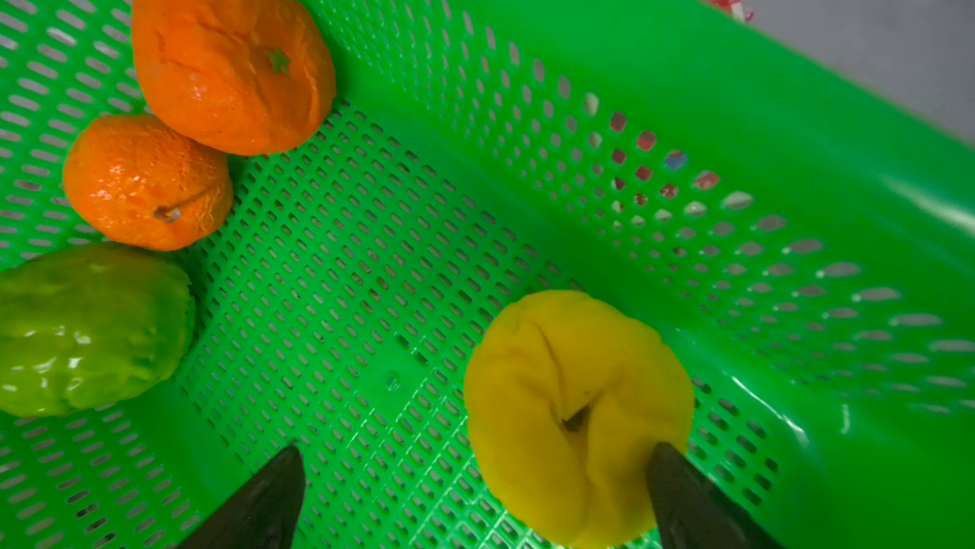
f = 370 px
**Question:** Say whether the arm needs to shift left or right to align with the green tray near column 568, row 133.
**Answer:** right

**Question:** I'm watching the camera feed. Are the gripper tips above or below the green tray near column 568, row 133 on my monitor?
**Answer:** below

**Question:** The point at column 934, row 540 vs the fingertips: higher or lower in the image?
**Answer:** lower

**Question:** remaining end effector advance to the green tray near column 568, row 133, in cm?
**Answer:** roughly 4.3 centimeters

